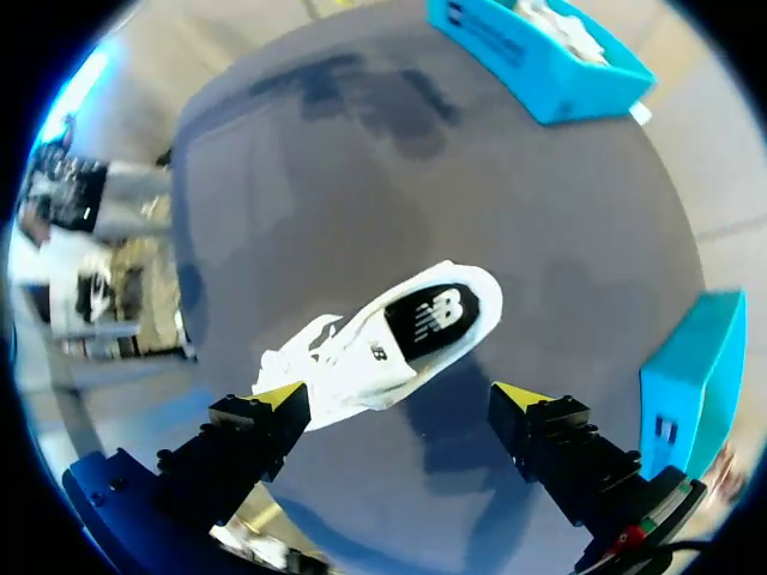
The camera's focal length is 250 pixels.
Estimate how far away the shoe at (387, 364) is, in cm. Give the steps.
True span ≈ 7.5 cm
Edge pixels: (362, 308), (402, 397)
Span in pixels = √((402 - 362)² + (397 - 308)²) = 98 px
Depth = focal length · true span / span in pixels = 250 · 7.5 / 98 = 19.1 cm
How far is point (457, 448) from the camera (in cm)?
27.2
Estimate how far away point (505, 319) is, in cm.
27.3
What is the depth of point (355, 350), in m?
0.186
